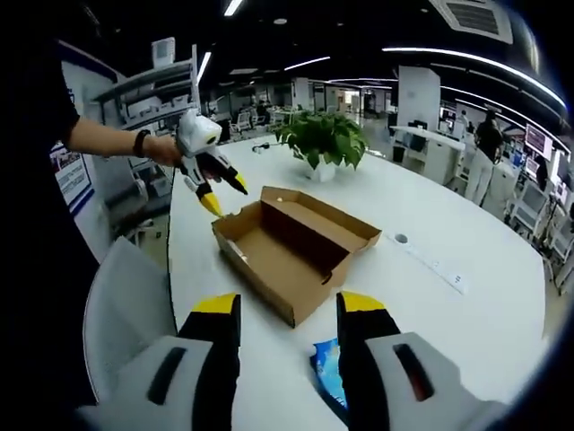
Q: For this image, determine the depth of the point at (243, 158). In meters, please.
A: 1.191m.
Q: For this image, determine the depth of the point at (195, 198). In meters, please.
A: 0.752m.
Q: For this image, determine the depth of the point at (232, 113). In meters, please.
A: 5.550m.
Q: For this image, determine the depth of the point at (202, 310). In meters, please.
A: 0.082m.
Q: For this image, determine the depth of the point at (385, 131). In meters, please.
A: 4.363m.
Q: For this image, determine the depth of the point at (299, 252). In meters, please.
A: 0.457m.
